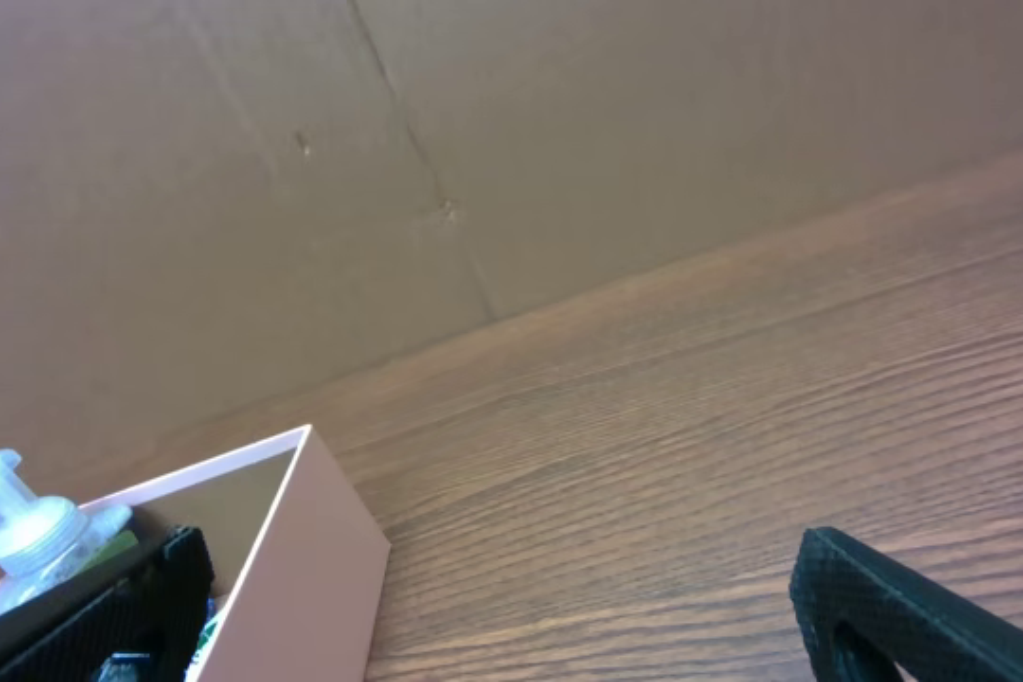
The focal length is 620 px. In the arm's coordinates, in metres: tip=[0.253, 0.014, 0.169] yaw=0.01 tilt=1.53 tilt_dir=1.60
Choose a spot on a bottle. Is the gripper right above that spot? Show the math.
Bottle: pixel (50, 538)
Spot straight below the gripper: below the image
Offset right in the image: about -0.287 m
Offset up in the image: about 0.172 m
Image right, in the arm's axes = (cos(yaw), sin(yaw)) = (cos(0.01), sin(0.01)) = (1.000, 0.010)
Image up, in the arm's axes = (-sin(yaw), cos(yaw)) = (-0.010, 1.000)
Move = offset right * image right + offset up * image up = -0.287 * (1.000, 0.010) + 0.172 * (-0.010, 1.000) = (-0.289, 0.169) m
Goal = tip + move = (0.253, 0.014) + (-0.289, 0.169) = (-0.036, 0.183) m
Length of the move = sqrt((-0.289)^2 + 0.169^2) = 0.335 m
Lined up (within 0.02 m)? 0.335 >= 0.02, so no
